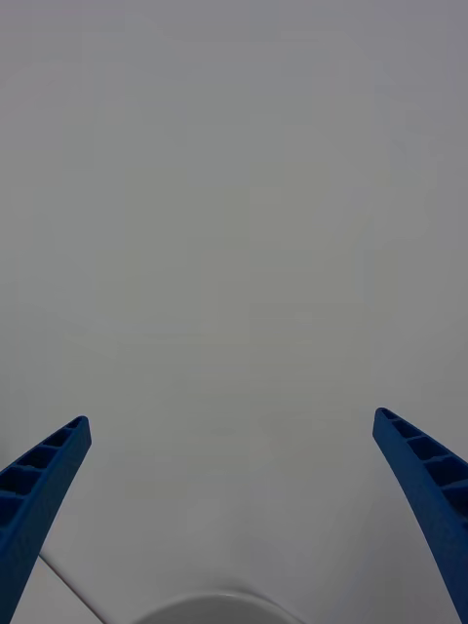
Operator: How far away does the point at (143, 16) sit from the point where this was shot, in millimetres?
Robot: The camera is 470mm from the point at (143, 16).
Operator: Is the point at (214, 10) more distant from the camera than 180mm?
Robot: Yes
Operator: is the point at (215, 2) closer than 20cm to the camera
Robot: No
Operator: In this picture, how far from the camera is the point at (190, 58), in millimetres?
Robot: I'd estimate 442mm.
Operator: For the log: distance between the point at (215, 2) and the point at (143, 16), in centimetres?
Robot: Around 9.4cm, point to point.
